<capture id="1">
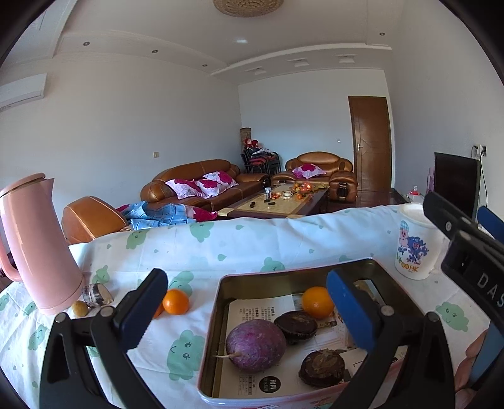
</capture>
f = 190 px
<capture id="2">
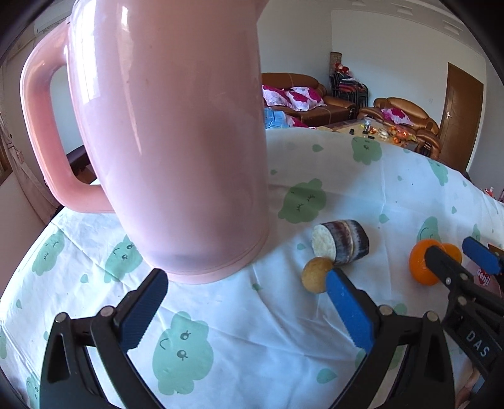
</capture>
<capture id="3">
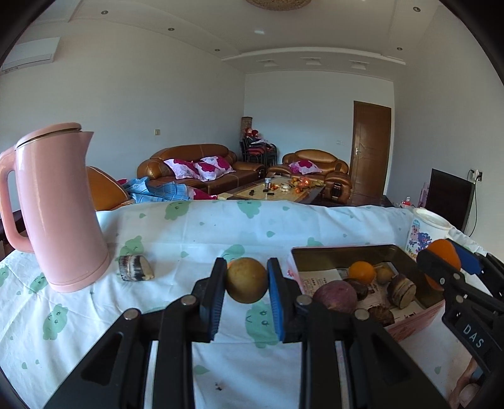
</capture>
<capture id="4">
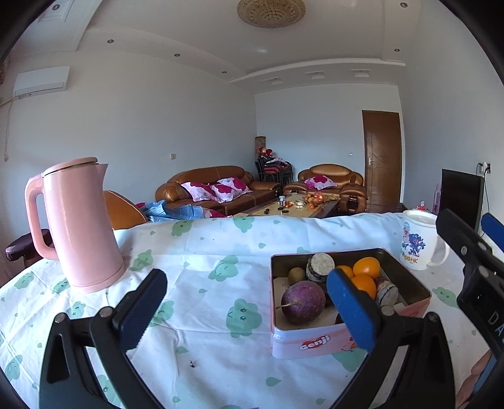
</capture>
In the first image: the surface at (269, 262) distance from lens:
30 cm
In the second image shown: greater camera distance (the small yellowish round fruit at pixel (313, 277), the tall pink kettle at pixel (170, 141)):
the small yellowish round fruit
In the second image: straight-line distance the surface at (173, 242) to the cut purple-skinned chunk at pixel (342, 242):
12 cm
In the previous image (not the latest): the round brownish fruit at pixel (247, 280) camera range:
10 cm
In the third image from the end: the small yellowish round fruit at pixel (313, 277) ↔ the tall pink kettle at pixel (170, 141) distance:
12 cm
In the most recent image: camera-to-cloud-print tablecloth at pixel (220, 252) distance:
37 cm
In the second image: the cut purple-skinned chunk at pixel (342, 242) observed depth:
13 cm
